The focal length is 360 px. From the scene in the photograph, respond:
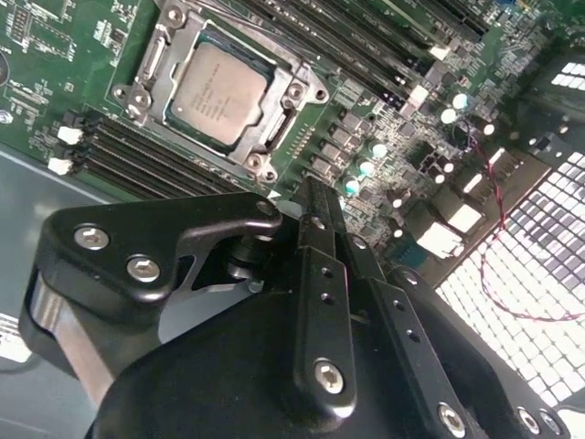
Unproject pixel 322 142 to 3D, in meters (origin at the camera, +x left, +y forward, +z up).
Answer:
(-0.018, 0.215, 0.045)

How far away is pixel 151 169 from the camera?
0.719 ft

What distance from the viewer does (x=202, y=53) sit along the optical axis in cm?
18.5

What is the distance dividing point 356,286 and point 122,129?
17.2cm

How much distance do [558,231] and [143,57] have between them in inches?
8.84

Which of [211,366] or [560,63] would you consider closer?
[211,366]

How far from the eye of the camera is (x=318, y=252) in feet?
0.321

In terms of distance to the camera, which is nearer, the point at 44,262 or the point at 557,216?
the point at 44,262

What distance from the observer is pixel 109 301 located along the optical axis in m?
0.066

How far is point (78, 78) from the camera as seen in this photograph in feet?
0.646

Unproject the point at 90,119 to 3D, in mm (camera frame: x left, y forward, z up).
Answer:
(110, 197, 54)

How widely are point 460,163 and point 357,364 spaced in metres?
0.178

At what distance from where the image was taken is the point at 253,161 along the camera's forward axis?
216mm

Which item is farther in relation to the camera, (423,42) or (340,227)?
(423,42)

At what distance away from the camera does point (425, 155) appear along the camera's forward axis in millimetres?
211

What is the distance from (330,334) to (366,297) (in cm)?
2.8

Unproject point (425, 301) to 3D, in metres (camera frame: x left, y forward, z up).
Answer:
(-0.040, 0.107, -0.025)

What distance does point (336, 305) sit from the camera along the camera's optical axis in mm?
82

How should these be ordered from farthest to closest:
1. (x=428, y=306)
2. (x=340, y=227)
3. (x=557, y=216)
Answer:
1. (x=557, y=216)
2. (x=340, y=227)
3. (x=428, y=306)

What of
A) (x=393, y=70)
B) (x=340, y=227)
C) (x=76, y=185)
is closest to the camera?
(x=340, y=227)

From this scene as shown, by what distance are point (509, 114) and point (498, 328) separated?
0.401ft

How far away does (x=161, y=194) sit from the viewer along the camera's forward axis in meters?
0.231
